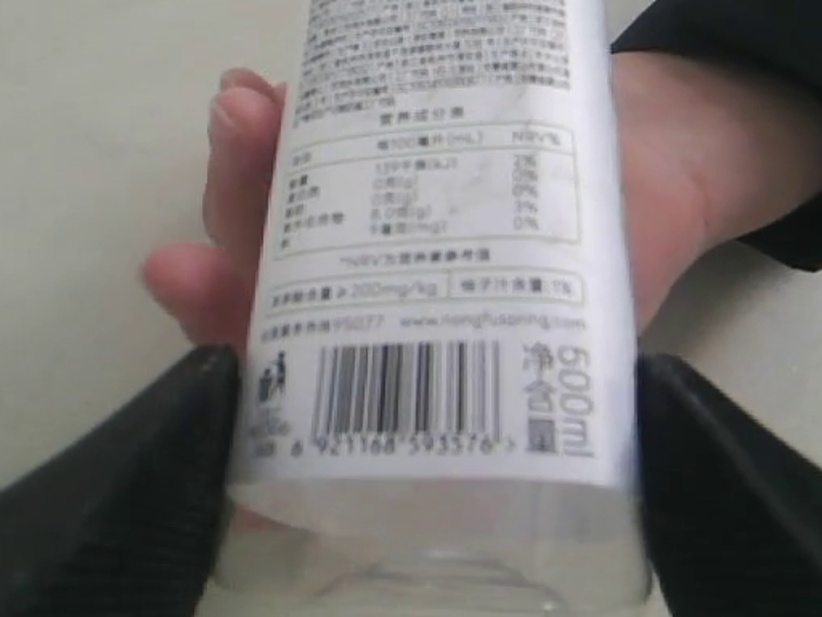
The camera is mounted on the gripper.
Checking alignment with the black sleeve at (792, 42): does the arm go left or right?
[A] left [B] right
B
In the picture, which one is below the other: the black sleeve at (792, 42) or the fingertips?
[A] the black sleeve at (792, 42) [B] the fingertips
B
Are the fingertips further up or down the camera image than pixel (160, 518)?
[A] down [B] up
B
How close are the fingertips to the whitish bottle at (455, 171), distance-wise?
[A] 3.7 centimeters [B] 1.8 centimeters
A
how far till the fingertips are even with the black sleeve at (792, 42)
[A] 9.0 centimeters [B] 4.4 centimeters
A
